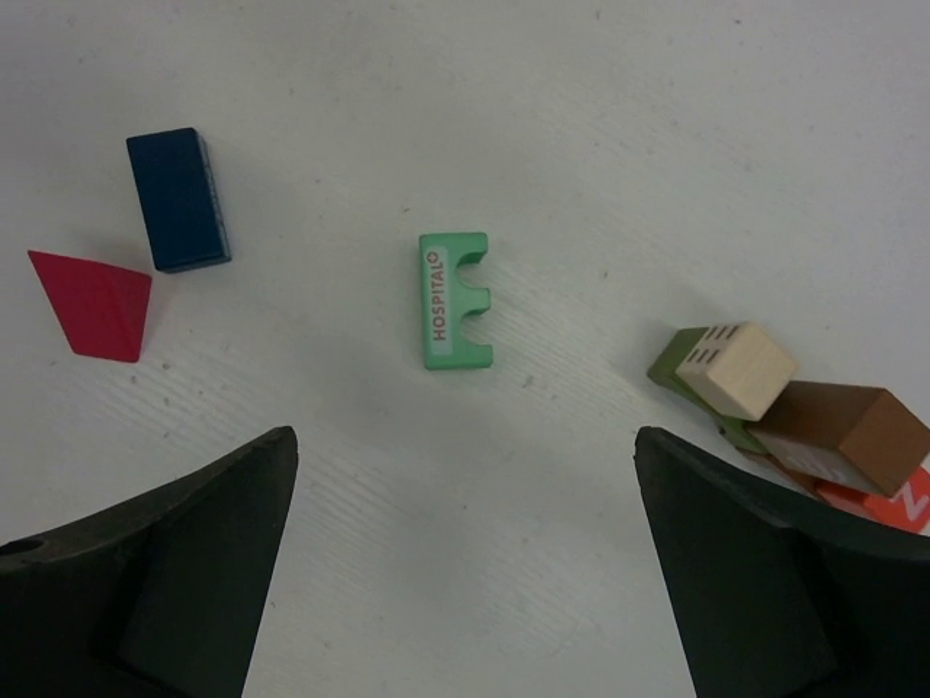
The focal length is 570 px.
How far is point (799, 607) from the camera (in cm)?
7.6
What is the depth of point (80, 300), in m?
0.24
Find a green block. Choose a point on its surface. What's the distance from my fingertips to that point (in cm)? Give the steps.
Where the fingertips would meet: pixel (471, 427), depth ≈ 14.9 cm
Green block: pixel (451, 298), depth ≈ 24.4 cm
Forward = object depth - fingertip depth = 24.4 - 14.9 = 9.5 cm
Right of the fingertips ≈ -0.9 cm
Down from the fingertips ≈ -4.3 cm
Distance = sqrt(forward^2 + right^2 + down^2) = sqrt(9.5^2 + (-0.9)^2 + (-4.3)^2) = 10.5 cm
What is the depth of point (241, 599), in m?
0.11
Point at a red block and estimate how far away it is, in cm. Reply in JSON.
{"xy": [98, 298], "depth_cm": 24.1}
